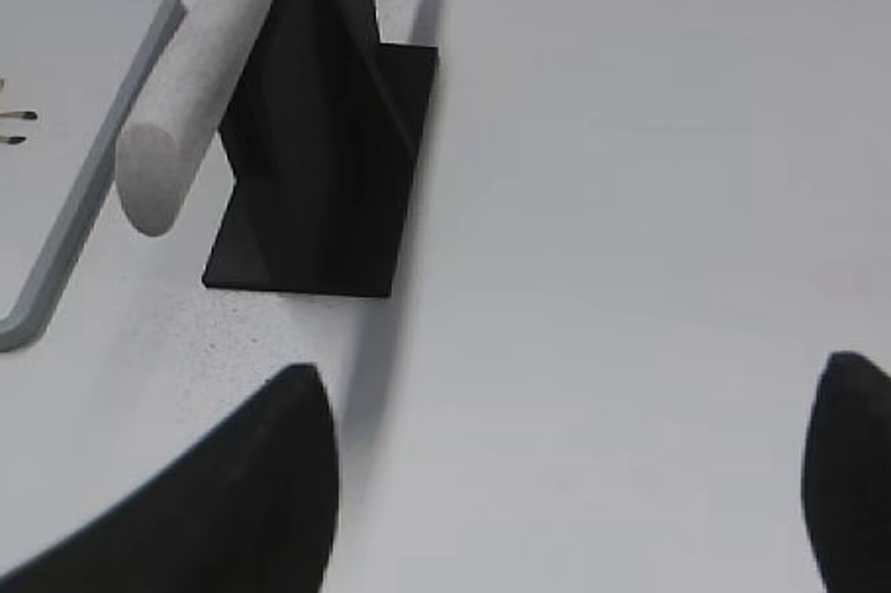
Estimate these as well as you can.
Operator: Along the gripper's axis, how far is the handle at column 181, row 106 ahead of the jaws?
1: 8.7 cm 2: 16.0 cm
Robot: 2
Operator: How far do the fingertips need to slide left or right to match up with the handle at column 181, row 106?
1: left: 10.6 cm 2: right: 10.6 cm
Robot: 1
